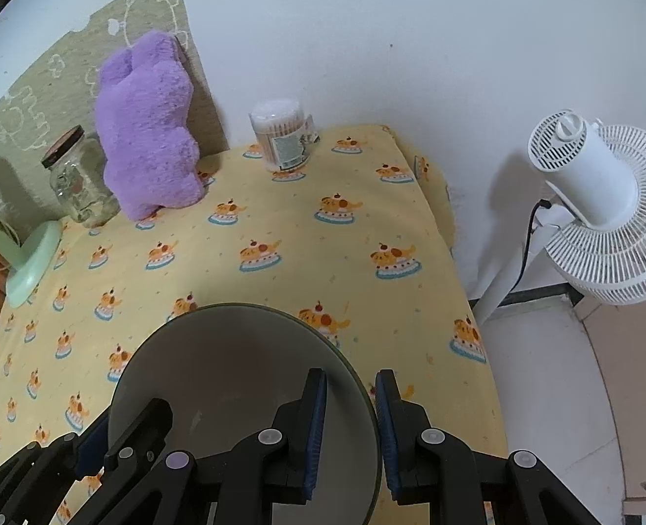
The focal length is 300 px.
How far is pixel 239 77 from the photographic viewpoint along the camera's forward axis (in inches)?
12.45

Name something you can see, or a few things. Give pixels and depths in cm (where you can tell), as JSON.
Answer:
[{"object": "white floor fan", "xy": [611, 212]}, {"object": "bowl", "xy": [233, 383], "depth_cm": 13.9}]

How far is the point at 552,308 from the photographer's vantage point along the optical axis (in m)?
0.893

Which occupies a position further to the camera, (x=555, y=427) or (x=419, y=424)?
(x=555, y=427)

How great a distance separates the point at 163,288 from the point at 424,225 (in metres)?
0.249

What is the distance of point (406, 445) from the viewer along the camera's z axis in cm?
6.9

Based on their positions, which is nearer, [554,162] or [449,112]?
[554,162]

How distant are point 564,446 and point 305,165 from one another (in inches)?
42.81

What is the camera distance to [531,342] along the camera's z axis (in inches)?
33.01

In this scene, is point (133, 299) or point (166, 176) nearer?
point (133, 299)

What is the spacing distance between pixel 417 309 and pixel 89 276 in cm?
36.9

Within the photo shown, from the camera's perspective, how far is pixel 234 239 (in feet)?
0.917

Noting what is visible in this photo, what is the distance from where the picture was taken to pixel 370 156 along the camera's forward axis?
328 mm

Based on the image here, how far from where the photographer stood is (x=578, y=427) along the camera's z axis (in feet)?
2.051

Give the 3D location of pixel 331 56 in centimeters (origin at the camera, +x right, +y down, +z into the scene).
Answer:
(0.4, -25.4, 30.8)

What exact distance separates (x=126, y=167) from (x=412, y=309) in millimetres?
318

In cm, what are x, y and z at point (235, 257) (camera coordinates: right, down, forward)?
(-7.9, -0.5, 26.6)

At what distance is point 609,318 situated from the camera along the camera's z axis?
0.678 meters
